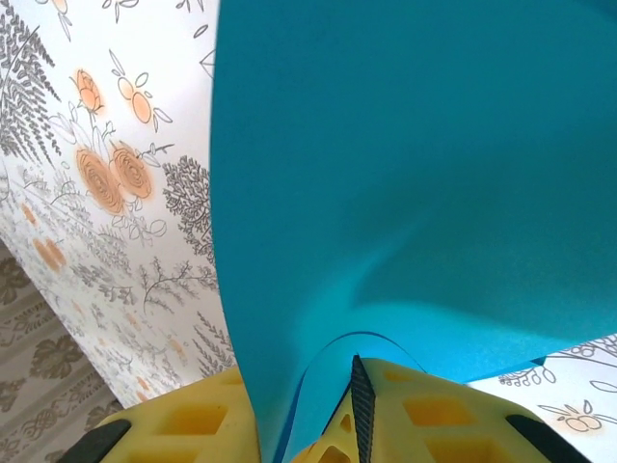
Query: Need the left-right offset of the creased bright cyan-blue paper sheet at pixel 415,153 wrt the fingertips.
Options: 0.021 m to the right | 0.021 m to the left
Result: 0.021 m to the right
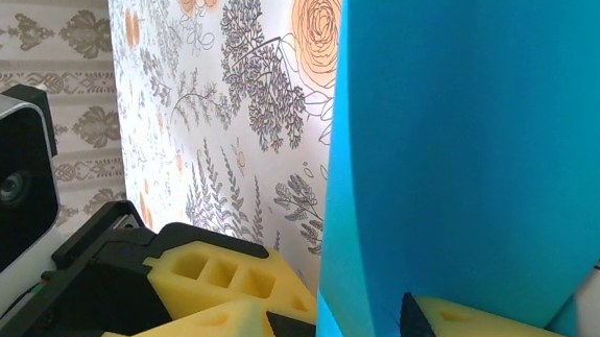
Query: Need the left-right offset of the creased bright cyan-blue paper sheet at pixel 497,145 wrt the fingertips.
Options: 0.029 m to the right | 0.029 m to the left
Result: 0.029 m to the right
